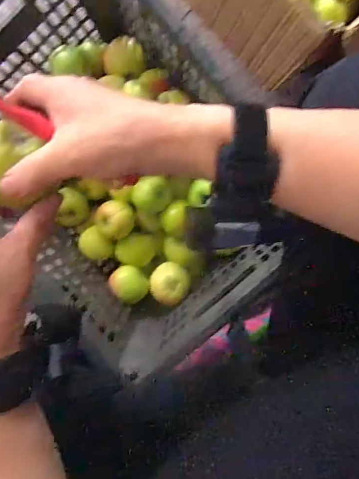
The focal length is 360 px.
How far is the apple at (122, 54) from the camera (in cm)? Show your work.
Edge pixels: (102, 57), (145, 57)
Physical span ≈ 7.1 cm
Span in the image = 145 − 102 = 43 px
Depth = focal length × physical span / span in the image = 360 × 7.1 / 43 = 59.4 cm
